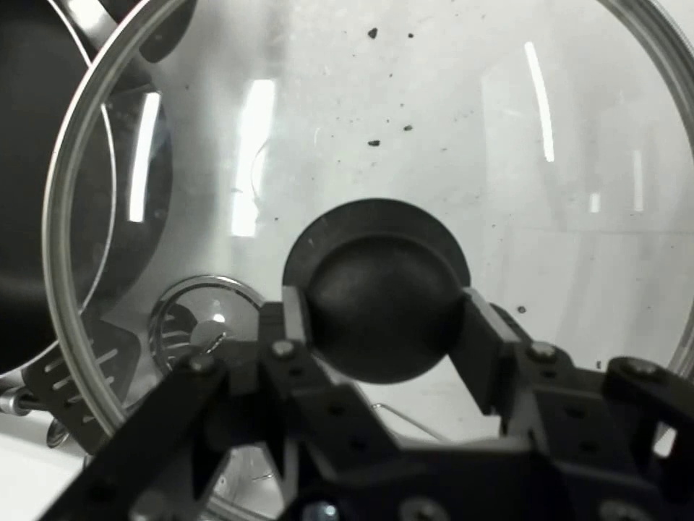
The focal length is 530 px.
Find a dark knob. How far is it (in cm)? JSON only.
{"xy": [386, 285], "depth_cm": 15.5}
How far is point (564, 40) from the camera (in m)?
0.31
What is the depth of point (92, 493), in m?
0.08
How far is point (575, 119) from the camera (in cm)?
31.4
